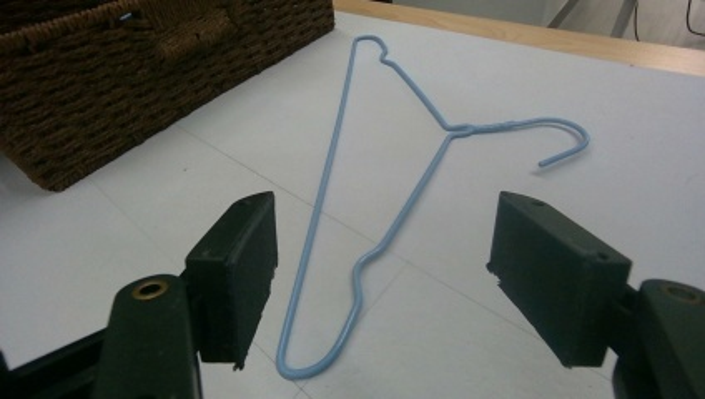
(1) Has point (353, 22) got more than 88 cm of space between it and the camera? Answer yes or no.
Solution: no
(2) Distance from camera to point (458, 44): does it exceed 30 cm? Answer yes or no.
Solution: yes
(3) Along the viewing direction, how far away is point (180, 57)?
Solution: roughly 34 cm
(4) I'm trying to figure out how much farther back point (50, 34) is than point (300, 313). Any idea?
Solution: roughly 6 cm
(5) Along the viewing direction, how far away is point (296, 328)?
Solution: roughly 20 cm
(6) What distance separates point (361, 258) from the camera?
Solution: roughly 22 cm
